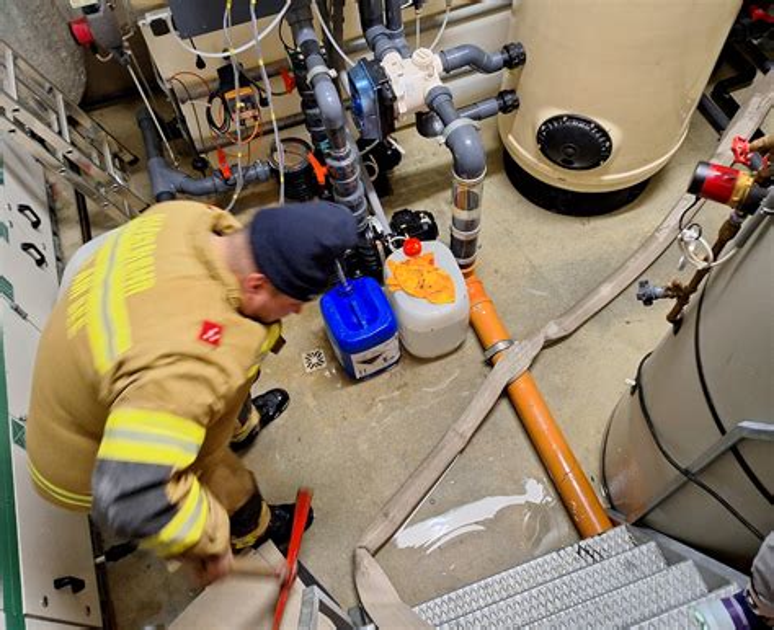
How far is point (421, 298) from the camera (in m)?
2.115
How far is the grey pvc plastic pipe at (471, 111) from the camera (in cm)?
228.9
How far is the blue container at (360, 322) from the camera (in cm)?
208.4
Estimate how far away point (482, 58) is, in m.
2.168
